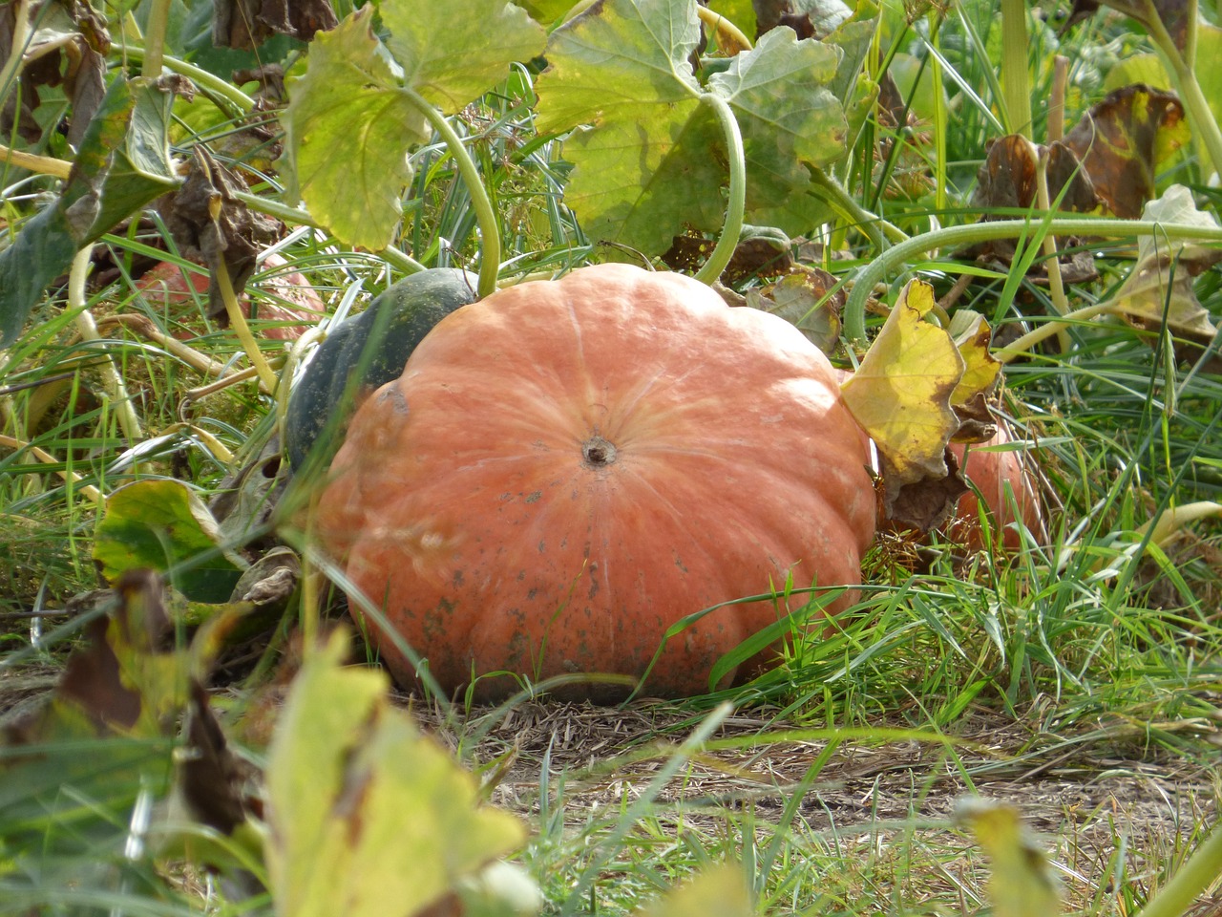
longest extent of the yellow leaf seen at (908,388) - 13 cm
object width the partially hidden orange pumpkin seen at (599,484) - 34 cm
width (the thick green stem seen at (474,190)) - 1 cm
sensor-to-sunlit leaf seen at (351,134) distance - 132 cm
